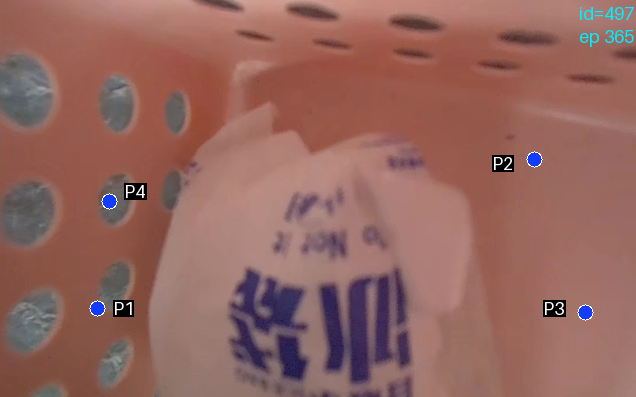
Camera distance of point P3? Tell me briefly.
About 8.7 centimetres from the camera.
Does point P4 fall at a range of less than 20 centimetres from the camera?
Yes
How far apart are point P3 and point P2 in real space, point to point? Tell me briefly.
approx 3.6 centimetres
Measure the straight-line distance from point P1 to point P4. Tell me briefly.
Best guess: 1.8 centimetres.
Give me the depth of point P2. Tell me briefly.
Point P2 sits about 8.6 centimetres away.
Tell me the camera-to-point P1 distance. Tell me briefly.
I'd estimate 7.1 centimetres.
